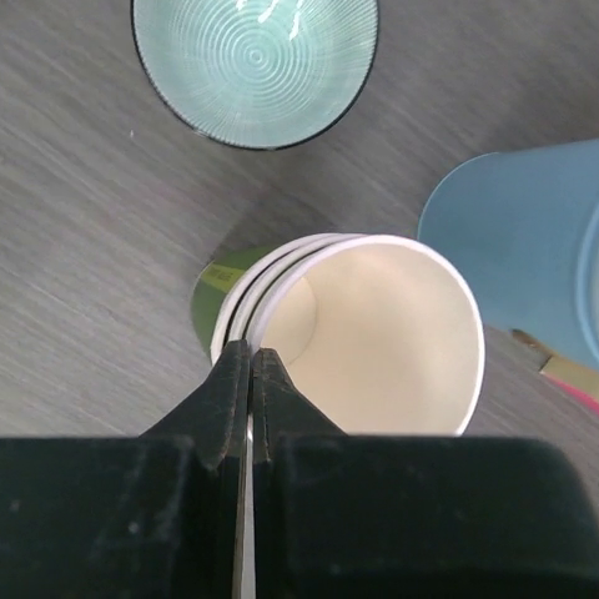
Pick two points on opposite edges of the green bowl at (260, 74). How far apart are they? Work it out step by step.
True size ≈ 10.1 cm
Opposite edges: (147, 74), (367, 74)
Apparent size = 367 - 147 = 220 px
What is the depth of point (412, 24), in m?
0.279
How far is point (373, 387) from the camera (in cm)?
20.2
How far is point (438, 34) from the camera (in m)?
0.282
